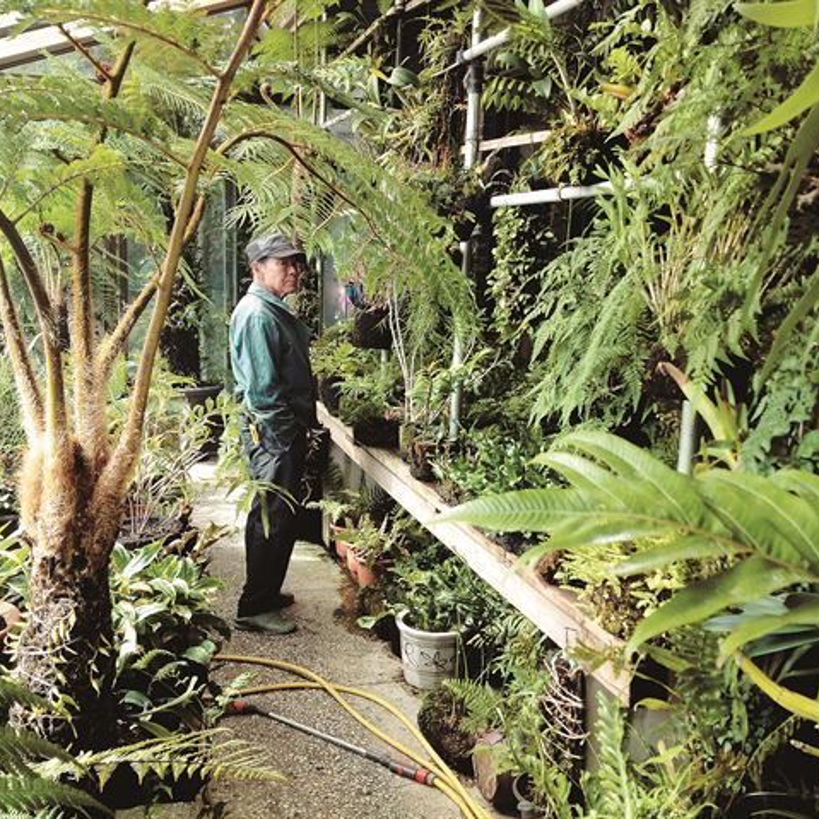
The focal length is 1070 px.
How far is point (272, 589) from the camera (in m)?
5.28
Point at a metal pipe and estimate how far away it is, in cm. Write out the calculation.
Pixel: (686, 406)
Endpoints: (686, 474), (713, 115)
Size in the image = sqrt((713 - 686)^2 + (474 - 115)^2) = 360 px
Physical size ≈ 94.2 cm
Depth = focal length * physical size / size in the image = 1070 * 94.2 / 360 = 280.0 cm
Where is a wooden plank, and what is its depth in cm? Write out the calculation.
Pixel: (489, 559)
Endpoints: (318, 412), (626, 679)
Size in the image = sqrt((626 - 318)^2 + (679 - 412)^2) = 408 px
Physical size ≈ 127.6 cm
Depth = focal length * physical size / size in the image = 1070 * 127.6 / 408 = 334.6 cm
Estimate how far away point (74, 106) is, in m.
2.34
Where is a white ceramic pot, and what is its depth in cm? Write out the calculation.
Pixel: (426, 654)
Endpoints: (402, 612), (443, 679)
Size in the image = sqrt((443 - 402)^2 + (679 - 612)^2) = 79 px
Physical size ≈ 32.5 cm
Depth = focal length * physical size / size in the image = 1070 * 32.5 / 79 = 440.2 cm
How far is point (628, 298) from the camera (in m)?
2.96
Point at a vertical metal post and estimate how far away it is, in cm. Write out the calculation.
Pixel: (469, 161)
Endpoints: (452, 438), (479, 7)
Size in the image = sqrt((479 - 452)^2 + (438 - 7)^2) = 432 px
Physical size ≈ 174.0 cm
Depth = focal length * physical size / size in the image = 1070 * 174.0 / 432 = 431.0 cm
